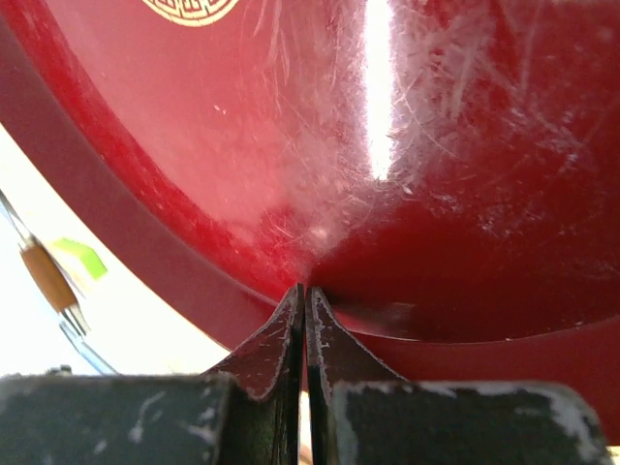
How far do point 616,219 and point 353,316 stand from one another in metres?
0.082

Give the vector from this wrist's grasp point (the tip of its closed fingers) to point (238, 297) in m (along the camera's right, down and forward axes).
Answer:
(-0.027, 0.005, 0.018)

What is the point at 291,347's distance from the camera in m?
0.089

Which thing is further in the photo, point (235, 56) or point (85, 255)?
point (85, 255)

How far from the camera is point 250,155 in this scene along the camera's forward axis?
13.2 cm

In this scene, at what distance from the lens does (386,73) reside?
0.300 feet

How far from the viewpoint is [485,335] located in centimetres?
10.9

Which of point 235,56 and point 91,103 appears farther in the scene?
point 91,103

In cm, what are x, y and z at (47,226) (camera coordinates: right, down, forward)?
(-23.1, -0.5, 37.0)

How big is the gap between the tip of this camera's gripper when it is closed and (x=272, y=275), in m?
0.016

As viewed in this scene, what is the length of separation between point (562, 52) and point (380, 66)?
3.5cm

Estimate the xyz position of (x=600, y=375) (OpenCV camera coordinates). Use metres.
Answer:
(0.058, 0.028, 0.081)

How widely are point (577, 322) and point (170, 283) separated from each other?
0.141m

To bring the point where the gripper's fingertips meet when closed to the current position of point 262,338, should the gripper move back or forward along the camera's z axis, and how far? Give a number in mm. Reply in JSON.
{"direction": "back", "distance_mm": 54}

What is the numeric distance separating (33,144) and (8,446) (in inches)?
6.92

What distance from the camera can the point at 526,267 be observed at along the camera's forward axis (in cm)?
9.3

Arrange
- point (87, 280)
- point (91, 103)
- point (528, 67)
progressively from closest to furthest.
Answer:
point (528, 67) < point (91, 103) < point (87, 280)

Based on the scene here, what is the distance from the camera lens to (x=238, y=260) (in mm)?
166

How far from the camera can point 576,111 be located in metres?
0.073

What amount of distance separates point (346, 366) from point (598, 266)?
5.5 cm

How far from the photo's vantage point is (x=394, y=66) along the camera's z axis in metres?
0.090

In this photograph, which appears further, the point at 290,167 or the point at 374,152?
the point at 290,167

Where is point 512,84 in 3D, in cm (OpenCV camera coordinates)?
(3.8, -2.8, 7.7)

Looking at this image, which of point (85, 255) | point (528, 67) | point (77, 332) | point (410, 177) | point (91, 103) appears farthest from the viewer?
point (77, 332)

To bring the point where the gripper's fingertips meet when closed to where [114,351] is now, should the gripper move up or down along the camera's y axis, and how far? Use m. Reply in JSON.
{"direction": "down", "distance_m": 0.128}

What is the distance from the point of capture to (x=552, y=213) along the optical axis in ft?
0.276

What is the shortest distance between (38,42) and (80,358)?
0.825m
